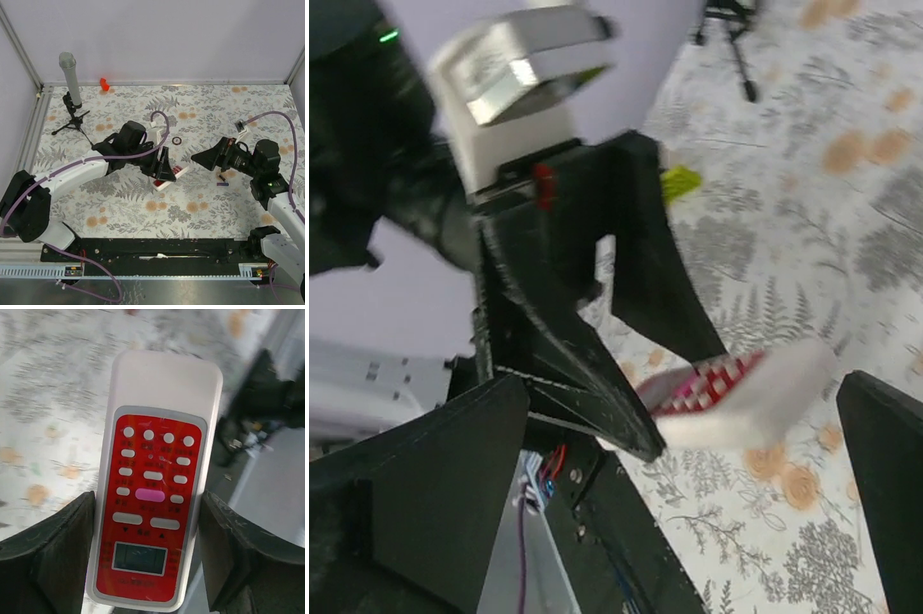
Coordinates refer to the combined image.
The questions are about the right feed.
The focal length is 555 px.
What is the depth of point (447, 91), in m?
0.19
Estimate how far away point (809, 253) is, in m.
0.43
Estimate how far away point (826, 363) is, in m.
0.20
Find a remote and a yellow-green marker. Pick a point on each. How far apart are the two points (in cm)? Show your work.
Remote: at (752, 384), depth ≈ 21.0 cm
Yellow-green marker: at (681, 183), depth ≈ 58.2 cm
Difference in the image plane ≈ 16.6 cm
Depth difference = 58.2 - 21.0 = 37.2 cm
Total distance = sqrt(difference in the image plane^2 + depth difference^2) = sqrt(16.6^2 + 37.2^2) = 40.7 cm
